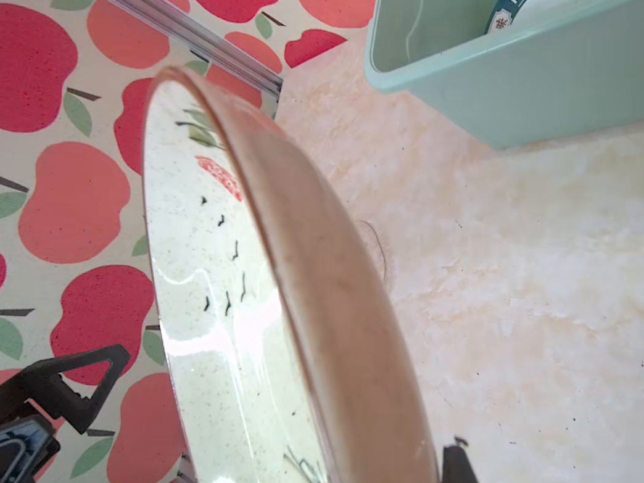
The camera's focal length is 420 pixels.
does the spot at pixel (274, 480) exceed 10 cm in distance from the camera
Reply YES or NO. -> YES.
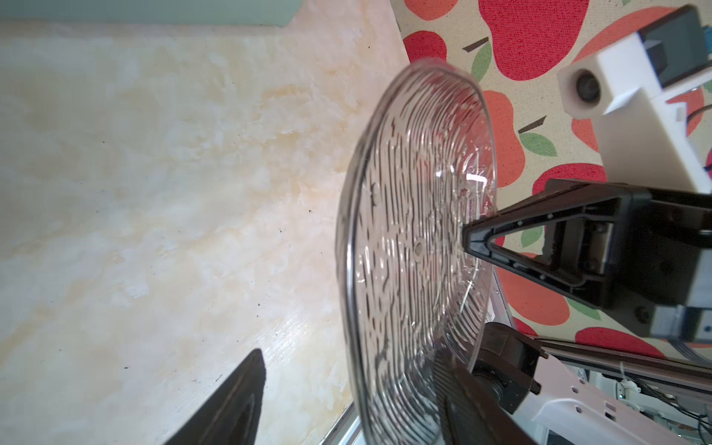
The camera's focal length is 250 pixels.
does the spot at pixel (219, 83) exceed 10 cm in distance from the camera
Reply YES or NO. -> YES.
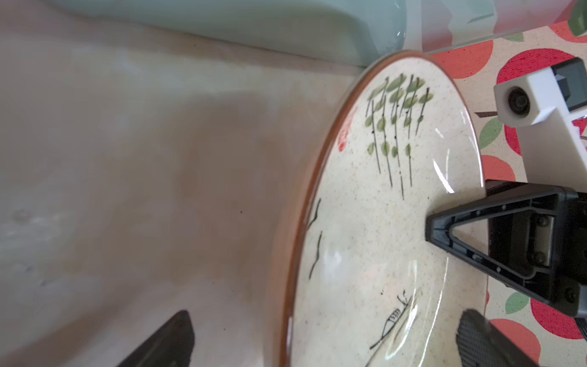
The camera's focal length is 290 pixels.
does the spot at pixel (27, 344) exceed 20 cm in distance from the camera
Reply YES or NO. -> NO.
